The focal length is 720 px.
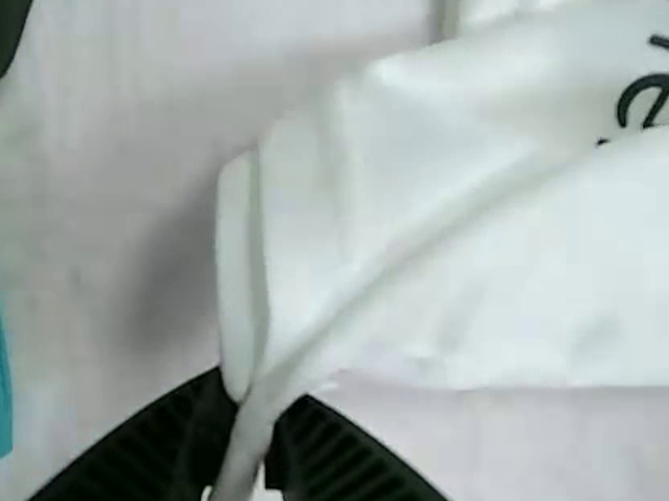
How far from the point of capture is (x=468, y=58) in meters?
0.146

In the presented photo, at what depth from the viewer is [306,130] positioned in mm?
145

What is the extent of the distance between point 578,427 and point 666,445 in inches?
0.75

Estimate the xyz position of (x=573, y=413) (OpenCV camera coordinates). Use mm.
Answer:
(51, 35, 158)

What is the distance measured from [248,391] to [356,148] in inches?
2.04

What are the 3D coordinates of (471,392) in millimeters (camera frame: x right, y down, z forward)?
(30, 31, 157)

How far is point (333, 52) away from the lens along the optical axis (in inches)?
5.78

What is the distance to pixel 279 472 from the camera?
11.6 centimetres

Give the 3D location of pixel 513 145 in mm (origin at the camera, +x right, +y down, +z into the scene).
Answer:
(36, -21, 150)

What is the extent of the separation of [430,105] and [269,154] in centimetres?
3.3

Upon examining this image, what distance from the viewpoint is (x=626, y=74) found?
15.2 centimetres

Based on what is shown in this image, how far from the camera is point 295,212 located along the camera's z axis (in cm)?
14.1

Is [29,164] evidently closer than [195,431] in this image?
No

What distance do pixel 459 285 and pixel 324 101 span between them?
45mm

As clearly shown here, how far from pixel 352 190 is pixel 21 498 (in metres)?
0.102

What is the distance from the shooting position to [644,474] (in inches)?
6.30

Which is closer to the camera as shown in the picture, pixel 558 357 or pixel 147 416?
pixel 147 416

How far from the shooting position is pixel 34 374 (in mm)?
154

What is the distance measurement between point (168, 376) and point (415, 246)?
0.197ft

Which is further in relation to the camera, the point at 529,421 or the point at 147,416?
the point at 529,421

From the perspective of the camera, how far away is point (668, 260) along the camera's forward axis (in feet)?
0.507
